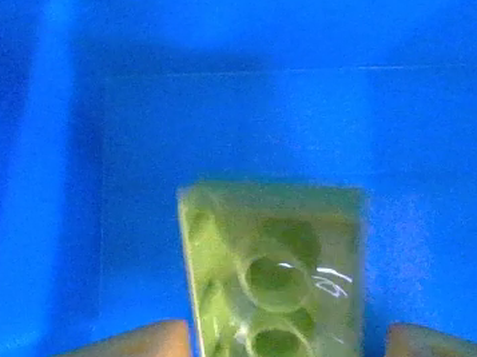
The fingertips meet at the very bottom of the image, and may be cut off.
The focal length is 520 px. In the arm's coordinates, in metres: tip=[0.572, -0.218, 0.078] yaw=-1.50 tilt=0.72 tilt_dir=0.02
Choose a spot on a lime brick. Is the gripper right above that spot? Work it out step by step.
Lime brick: pixel (273, 269)
Spot straight below the gripper: (285, 350)
Offset right in the picture ≈ -0.003 m
Offset up in the picture ≈ 0.014 m
Picture right, in the arm's axes = (cos(yaw), sin(yaw)) = (cos(-1.50), sin(-1.50)) = (0.071, -0.997)
Picture up, in the arm's axes = (-sin(yaw), cos(yaw)) = (0.997, 0.071)
Move = offset right × picture right + offset up × picture up = -0.003 × (0.071, -0.997) + 0.014 × (0.997, 0.071) = (0.014, 0.004) m
New position = tip + move = (0.572, -0.218) + (0.014, 0.004) = (0.586, -0.214) m
Distance to move = √(0.014² + 0.004²) = 0.015 m
Lined up (within 0.02 m)? 0.015 < 0.02, so yes
